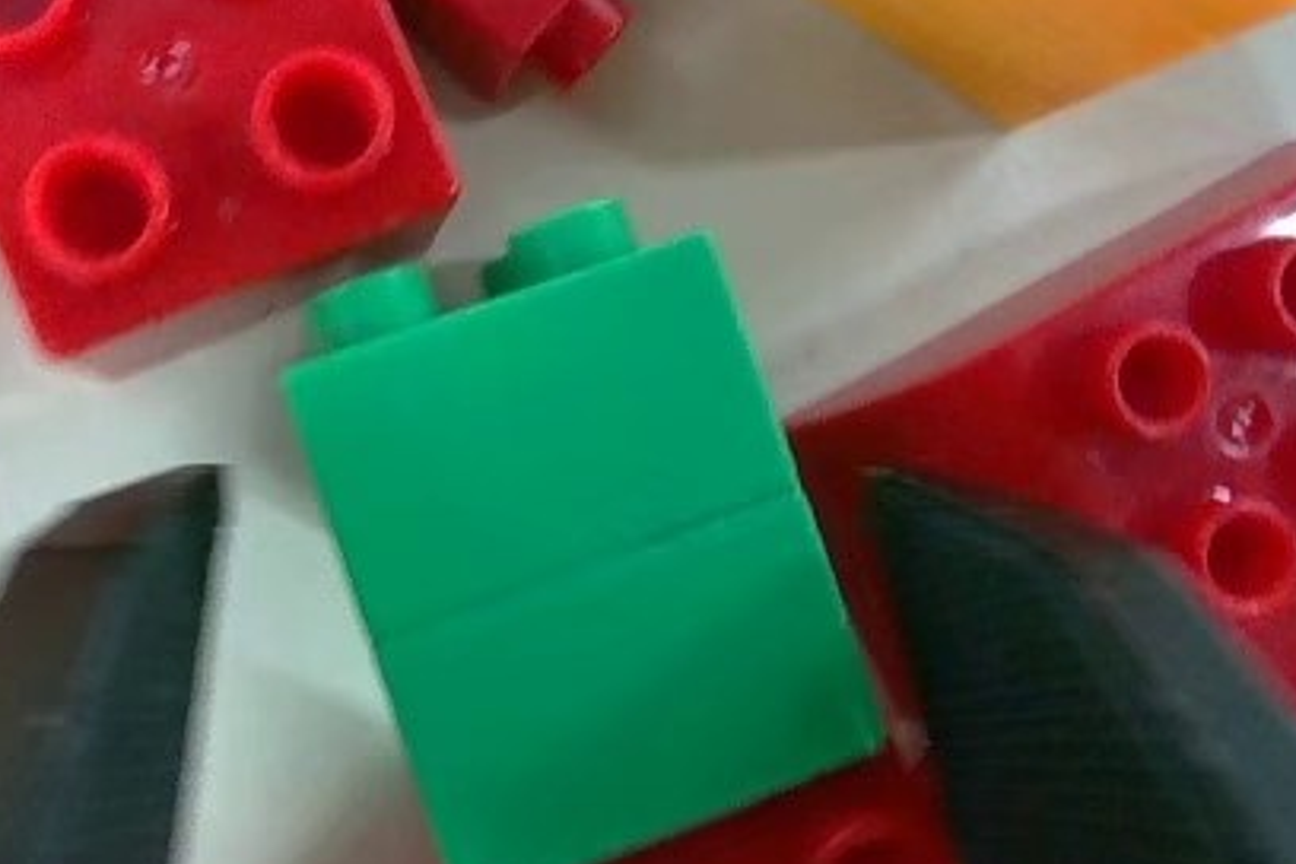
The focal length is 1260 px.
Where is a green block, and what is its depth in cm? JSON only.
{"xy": [592, 716], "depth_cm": 8.7}
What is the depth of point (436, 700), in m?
0.087
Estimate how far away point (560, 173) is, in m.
0.114
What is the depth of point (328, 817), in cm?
11.0
